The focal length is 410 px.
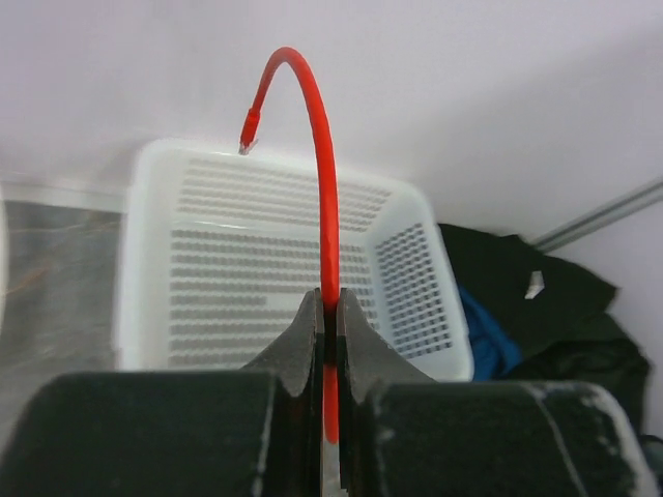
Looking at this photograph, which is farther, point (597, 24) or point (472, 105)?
point (472, 105)

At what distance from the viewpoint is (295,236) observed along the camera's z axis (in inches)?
20.83

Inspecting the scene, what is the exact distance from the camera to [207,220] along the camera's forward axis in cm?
47.5

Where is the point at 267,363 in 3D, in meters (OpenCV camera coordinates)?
(-0.014, 0.023, 0.082)

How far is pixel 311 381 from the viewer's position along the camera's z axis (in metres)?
0.071

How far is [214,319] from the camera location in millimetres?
435

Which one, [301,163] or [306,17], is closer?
[306,17]

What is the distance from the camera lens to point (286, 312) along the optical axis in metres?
0.479

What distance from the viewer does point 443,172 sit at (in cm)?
52.8

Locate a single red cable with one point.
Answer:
[326,186]

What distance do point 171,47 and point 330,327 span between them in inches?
11.40

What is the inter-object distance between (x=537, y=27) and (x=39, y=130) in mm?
446

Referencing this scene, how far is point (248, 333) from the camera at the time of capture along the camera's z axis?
0.446 m

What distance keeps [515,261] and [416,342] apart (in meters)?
0.246

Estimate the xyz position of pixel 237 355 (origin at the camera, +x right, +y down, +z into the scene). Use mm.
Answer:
(-106, 112, 430)

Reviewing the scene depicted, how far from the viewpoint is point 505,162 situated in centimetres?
52.6

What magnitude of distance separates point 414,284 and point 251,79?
12.06 inches

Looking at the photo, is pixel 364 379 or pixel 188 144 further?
pixel 188 144
